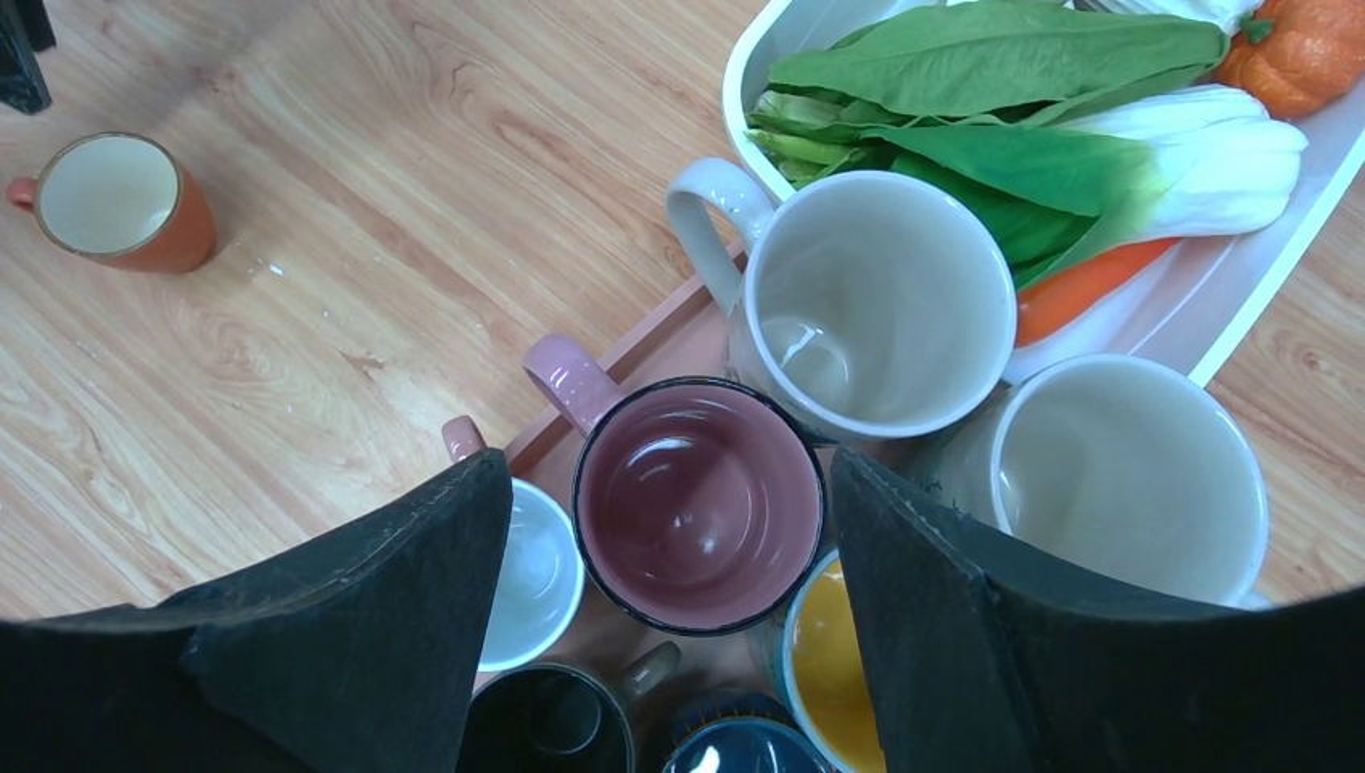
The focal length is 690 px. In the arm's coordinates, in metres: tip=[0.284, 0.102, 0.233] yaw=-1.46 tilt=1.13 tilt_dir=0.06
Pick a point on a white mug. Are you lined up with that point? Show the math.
White mug: pixel (870, 301)
Going straight down, the gripper lands at: (632, 506)
Error right in the picture ≈ 0.107 m
Error up in the picture ≈ 0.093 m
Picture right, in the arm's axes = (cos(yaw), sin(yaw)) = (cos(-1.46), sin(-1.46)) = (0.111, -0.994)
Picture up, in the arm's axes = (-sin(yaw), cos(yaw)) = (0.994, 0.111)
Move = error right × picture right + error up × picture up = 0.107 × (0.111, -0.994) + 0.093 × (0.994, 0.111) = (0.104, -0.096) m
Goal = tip + move = (0.284, 0.102) + (0.104, -0.096) = (0.388, 0.006) m
Length of the move = √(0.104² + (-0.096)²) = 0.142 m
Lined up (within 0.02 m)? 0.142 ≥ 0.02, so no
